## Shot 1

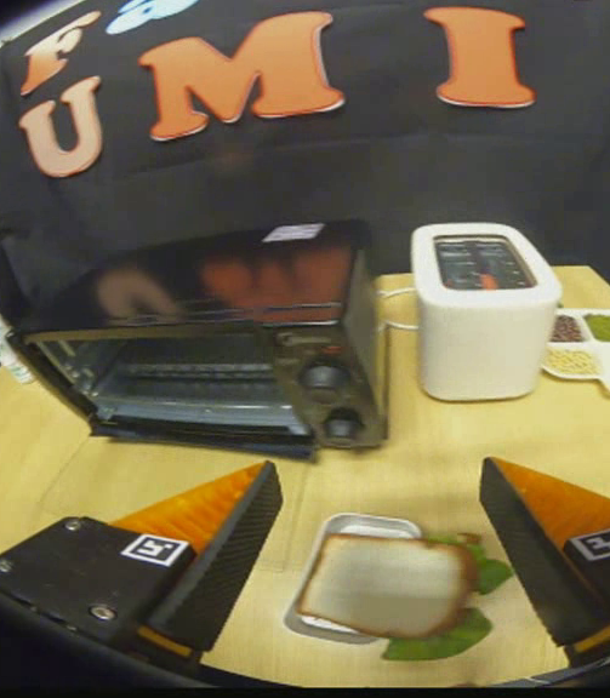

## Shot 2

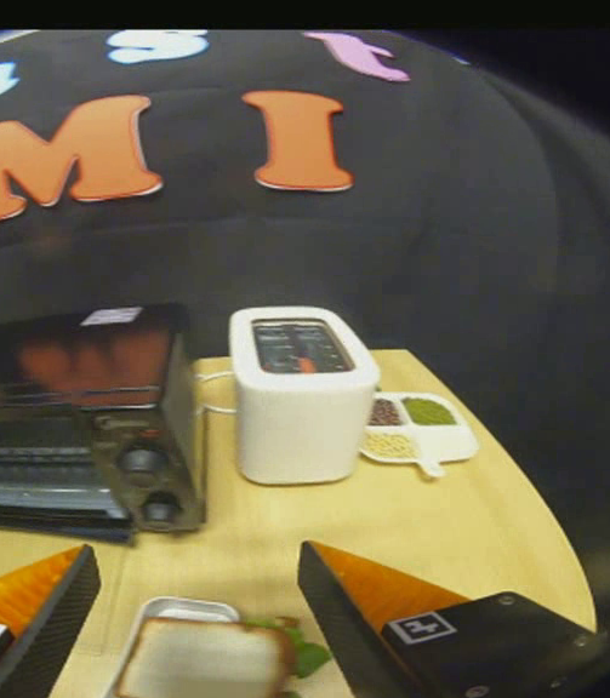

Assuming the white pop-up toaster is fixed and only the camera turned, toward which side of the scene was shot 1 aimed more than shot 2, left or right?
left
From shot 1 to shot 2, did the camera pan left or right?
right
